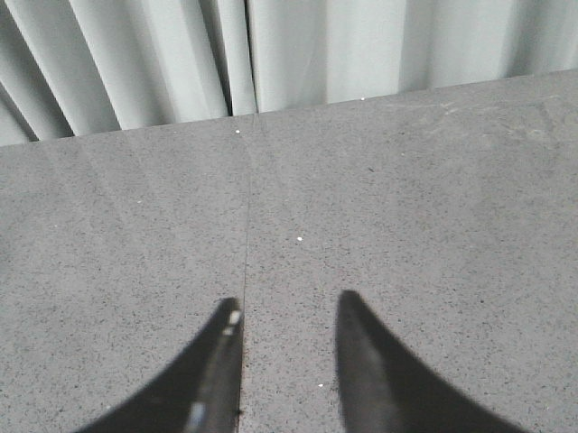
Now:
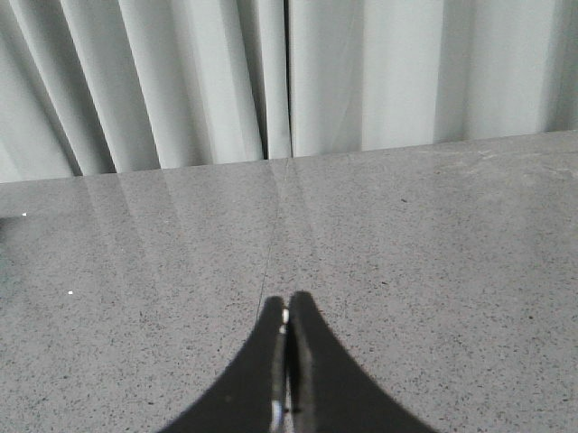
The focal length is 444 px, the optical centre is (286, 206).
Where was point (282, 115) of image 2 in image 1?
[244, 73]
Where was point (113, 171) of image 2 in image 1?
[71, 135]
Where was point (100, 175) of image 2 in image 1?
[58, 140]
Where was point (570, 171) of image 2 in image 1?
[525, 130]
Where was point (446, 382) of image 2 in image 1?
hidden
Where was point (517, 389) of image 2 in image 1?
[468, 374]
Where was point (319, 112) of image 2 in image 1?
[282, 67]
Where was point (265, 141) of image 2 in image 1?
[228, 96]
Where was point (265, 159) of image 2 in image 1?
[230, 115]
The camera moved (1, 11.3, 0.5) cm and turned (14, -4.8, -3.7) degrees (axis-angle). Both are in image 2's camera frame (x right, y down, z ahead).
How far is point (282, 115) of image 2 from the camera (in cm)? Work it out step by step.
Match in image 1: (244, 73)
Lens distortion: small
Without the rotation = (244, 73) rotated by (-14, 4.8, 3.7) degrees = (287, 184)
Disparity in y = 184 − 115 = 69 px
Pixels from centre = 184 − 206 = -22 px
Depth = (focal length × move down − pixels from centre × move ahead) ÷ disparity = (444 × 11.3 − (-22) × 0.5) ÷ 69 = (5017.2 − (-11)) ÷ 69 = 5028.2 ÷ 69 = 72.9 cm
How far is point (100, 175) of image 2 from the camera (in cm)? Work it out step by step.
Match in image 1: (58, 140)
Lens distortion: small
Without the rotation = (58, 140) rotated by (-14, 4.8, 3.7) degrees = (106, 237)
Disparity in y = 237 − 175 = 62 px
Pixels from centre = 237 − 206 = 31 px
Depth = (focal length × move down − pixels from centre × move ahead) ÷ disparity = (444 × 11.3 − 31 × 0.5) ÷ 62 = (5017.2 − 15.5) ÷ 62 = 5001.7 ÷ 62 = 80.7 cm
